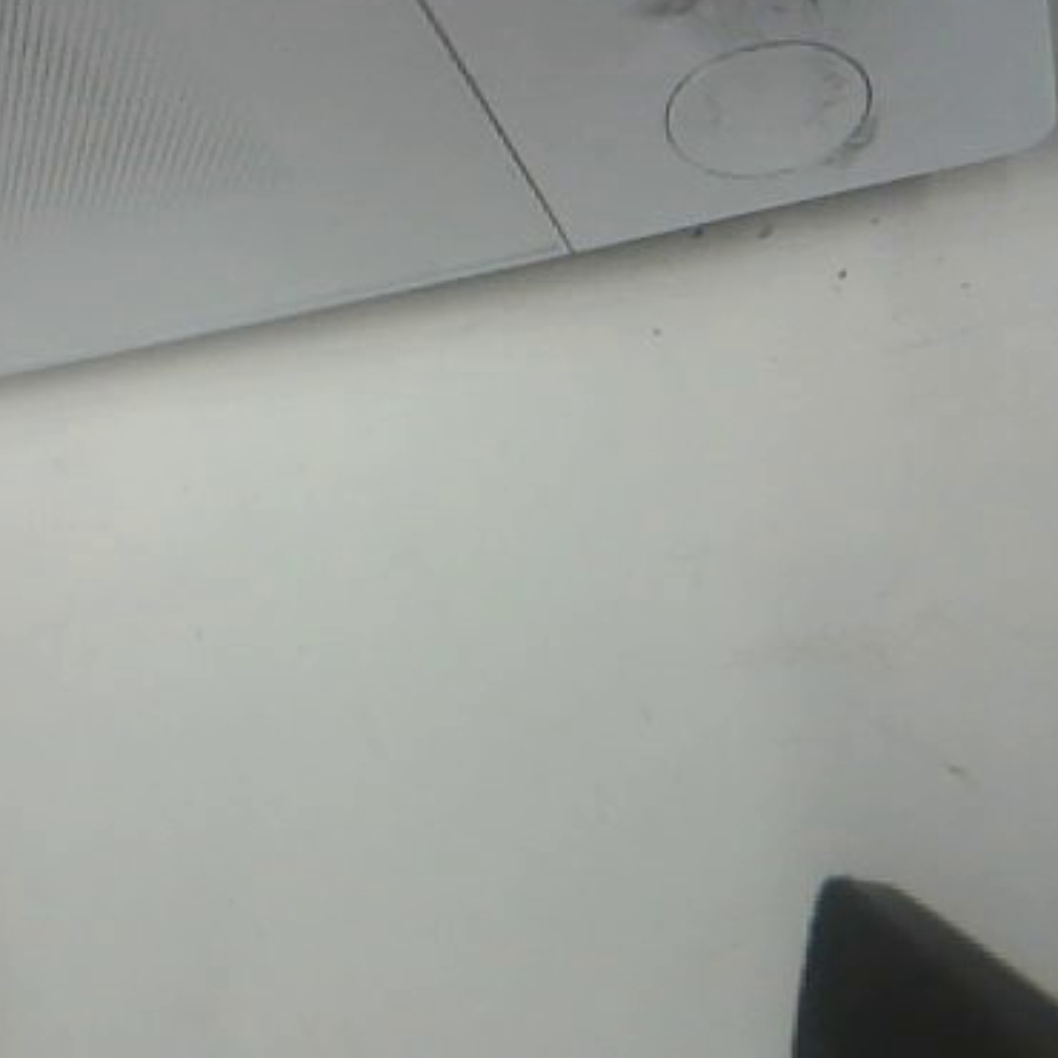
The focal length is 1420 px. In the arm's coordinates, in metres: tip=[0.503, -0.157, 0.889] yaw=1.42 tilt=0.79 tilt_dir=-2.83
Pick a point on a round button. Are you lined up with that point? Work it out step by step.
Round button: at (773, 110)
Where the gripper would land if lowered vertically: (734, 1044)
Error right in the image ≈ 0.029 m
Error up in the image ≈ 0.158 m
Image right, in the arm's axes = (cos(yaw), sin(yaw)) = (cos(1.42), sin(1.42)) = (0.150, 0.989)
Image up, in the arm's axes = (-sin(yaw), cos(yaw)) = (-0.989, 0.150)
Move = error right × image right + error up × image up = 0.029 × (0.150, 0.989) + 0.158 × (-0.989, 0.150) = (-0.152, 0.052) m
New position = tip + move = (0.503, -0.157) + (-0.152, 0.052) = (0.351, -0.105) m
Length of the move = √((-0.152)² + 0.052²) = 0.161 m
Lined up (within 0.02 m)? 0.161 ≥ 0.02, so no
